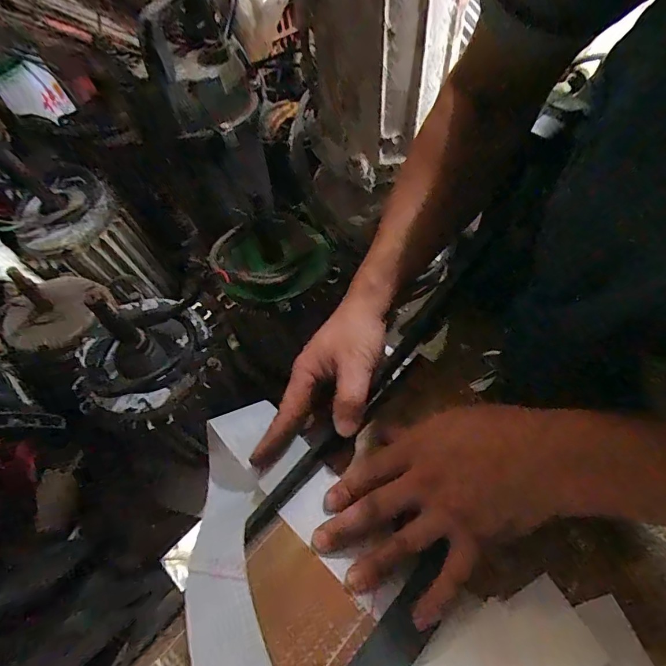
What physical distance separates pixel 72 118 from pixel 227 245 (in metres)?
0.389

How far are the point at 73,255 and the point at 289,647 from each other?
1.624 feet

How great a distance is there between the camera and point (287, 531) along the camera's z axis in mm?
310

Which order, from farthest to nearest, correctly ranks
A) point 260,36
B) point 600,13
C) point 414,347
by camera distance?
point 260,36 → point 414,347 → point 600,13

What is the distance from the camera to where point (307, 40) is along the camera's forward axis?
1.532ft

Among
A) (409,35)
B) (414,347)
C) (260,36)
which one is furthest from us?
(260,36)

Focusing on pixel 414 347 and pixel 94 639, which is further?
pixel 94 639

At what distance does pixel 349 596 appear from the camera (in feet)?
0.926

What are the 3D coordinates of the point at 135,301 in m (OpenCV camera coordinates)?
(-0.212, -0.034, 0.452)

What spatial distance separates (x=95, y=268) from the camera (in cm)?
55.5

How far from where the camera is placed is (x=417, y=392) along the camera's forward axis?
35.5cm

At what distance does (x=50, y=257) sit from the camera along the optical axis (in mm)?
535

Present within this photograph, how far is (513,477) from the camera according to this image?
0.816 ft

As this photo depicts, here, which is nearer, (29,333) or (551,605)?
(551,605)

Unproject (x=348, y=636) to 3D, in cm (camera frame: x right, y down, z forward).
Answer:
(1.0, 19.5, 27.1)

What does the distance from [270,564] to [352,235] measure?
460 mm

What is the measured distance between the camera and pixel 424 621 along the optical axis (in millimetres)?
261

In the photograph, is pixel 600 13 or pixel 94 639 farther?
pixel 94 639

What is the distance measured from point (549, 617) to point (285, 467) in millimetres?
200

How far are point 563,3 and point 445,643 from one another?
0.388m

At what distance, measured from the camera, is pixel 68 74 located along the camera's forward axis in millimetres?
808

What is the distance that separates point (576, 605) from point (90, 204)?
2.086 feet

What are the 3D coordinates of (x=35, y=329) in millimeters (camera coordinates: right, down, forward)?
(-333, -4, 472)
